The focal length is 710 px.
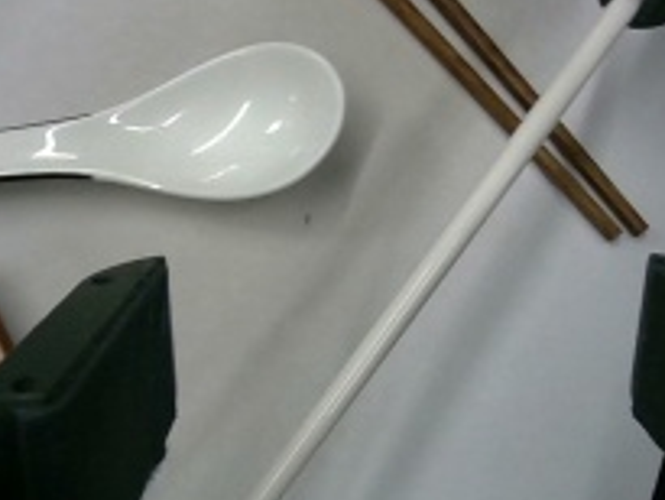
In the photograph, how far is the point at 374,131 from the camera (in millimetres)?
201

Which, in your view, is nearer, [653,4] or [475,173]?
[653,4]

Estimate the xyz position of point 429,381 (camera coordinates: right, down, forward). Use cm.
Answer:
(2.5, 3.4, 18.1)

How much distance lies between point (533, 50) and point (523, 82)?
15 millimetres

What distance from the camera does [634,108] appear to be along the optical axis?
8.10 inches

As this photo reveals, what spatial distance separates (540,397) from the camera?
0.591ft

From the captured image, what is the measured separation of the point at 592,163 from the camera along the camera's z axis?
0.196m

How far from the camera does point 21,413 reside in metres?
0.064

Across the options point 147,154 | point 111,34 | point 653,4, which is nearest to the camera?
point 653,4

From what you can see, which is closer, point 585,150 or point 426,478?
point 426,478

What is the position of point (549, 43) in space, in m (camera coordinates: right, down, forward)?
(0.066, -0.063, 0.212)

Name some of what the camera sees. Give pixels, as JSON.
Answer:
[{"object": "white chopstick", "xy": [426, 287]}]

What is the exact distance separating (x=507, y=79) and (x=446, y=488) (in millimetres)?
115

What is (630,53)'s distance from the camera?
0.212 meters

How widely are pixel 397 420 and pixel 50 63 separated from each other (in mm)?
141

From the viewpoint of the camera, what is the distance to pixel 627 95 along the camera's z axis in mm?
207

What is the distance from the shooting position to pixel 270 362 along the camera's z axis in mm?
182

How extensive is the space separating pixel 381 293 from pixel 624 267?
6.8 cm
